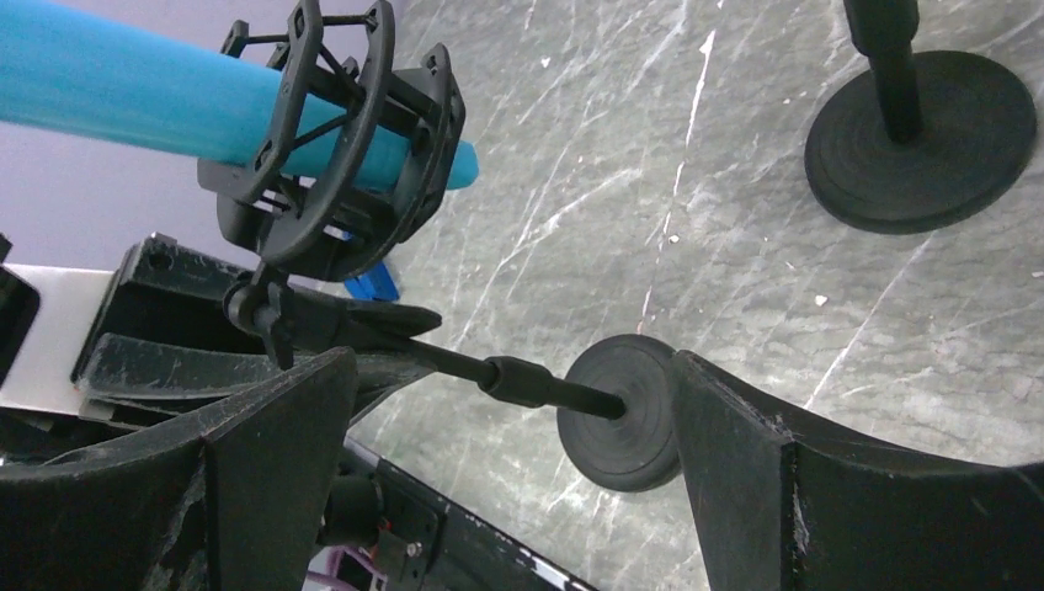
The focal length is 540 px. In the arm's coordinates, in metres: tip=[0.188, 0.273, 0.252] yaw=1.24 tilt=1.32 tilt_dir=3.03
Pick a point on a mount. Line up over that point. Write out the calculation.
Mount: pixel (333, 159)
Spot straight below the gripper: (783, 432)
Gap right in the image ≈ -0.028 m
Gap up in the image ≈ 0.055 m
Image right, in the arm's axes = (cos(yaw), sin(yaw)) = (cos(1.24), sin(1.24)) = (0.325, 0.946)
Image up, in the arm's axes = (-sin(yaw), cos(yaw)) = (-0.946, 0.325)
Move = gap right * image right + gap up * image up = -0.028 * (0.325, 0.946) + 0.055 * (-0.946, 0.325) = (-0.061, -0.009) m
Target = tip + move = (0.188, 0.273) + (-0.061, -0.009) = (0.127, 0.264) m
Length of the move = sqrt((-0.061)^2 + (-0.009)^2) = 0.062 m
Lined up before the move (within 0.02 m)? 0.062 >= 0.02, so no
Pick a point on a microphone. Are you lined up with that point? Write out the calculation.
Microphone: pixel (122, 91)
Spot straight below the gripper: (783, 432)
Gap right in the image ≈ -0.046 m
Gap up in the image ≈ 0.058 m
Image right, in the arm's axes = (cos(yaw), sin(yaw)) = (cos(1.24), sin(1.24)) = (0.325, 0.946)
Image up, in the arm's axes = (-sin(yaw), cos(yaw)) = (-0.946, 0.325)
Move = gap right * image right + gap up * image up = -0.046 * (0.325, 0.946) + 0.058 * (-0.946, 0.325) = (-0.070, -0.025) m
Target = tip + move = (0.188, 0.273) + (-0.070, -0.025) = (0.118, 0.248) m
Length of the move = sqrt((-0.070)^2 + (-0.025)^2) = 0.074 m
Lined up (within 0.02 m)? 0.074 >= 0.02, so no
